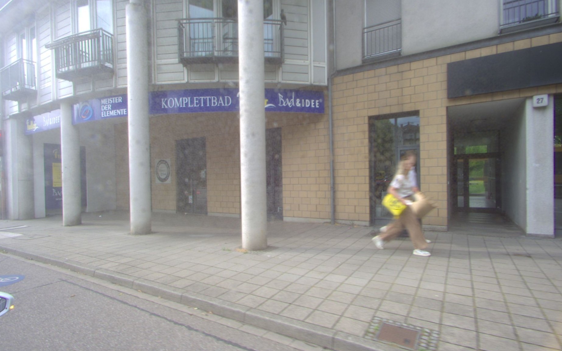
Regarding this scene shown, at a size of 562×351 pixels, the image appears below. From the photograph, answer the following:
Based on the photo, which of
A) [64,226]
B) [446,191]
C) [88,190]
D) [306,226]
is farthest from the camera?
[88,190]

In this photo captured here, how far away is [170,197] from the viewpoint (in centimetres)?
1262

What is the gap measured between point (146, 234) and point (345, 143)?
5909 millimetres

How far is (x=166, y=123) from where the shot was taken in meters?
12.7

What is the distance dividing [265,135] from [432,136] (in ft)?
14.4

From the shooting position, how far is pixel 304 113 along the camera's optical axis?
866cm

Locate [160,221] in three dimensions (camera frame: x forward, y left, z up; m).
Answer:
(10.07, 4.10, -1.51)

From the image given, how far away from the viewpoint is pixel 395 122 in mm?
9148

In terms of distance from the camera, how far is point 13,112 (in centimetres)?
1155

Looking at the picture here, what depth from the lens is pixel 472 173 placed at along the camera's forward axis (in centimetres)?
1162

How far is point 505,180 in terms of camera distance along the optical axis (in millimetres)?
10801

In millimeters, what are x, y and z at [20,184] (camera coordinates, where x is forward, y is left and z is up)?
(11464, 10131, -341)

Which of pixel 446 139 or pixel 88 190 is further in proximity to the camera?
pixel 88 190

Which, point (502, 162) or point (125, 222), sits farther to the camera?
point (502, 162)

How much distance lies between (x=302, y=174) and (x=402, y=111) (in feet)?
10.9

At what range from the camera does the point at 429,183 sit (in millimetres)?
7522

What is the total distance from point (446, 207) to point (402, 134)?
509 centimetres

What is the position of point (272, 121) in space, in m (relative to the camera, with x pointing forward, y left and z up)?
(9.73, 0.29, 1.70)

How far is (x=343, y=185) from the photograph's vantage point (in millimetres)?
8676

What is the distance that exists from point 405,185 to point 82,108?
9.69 metres

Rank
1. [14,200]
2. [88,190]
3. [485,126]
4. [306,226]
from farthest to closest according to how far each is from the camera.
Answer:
[88,190] > [14,200] > [485,126] > [306,226]

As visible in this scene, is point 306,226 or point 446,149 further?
point 306,226

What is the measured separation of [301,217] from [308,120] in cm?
291
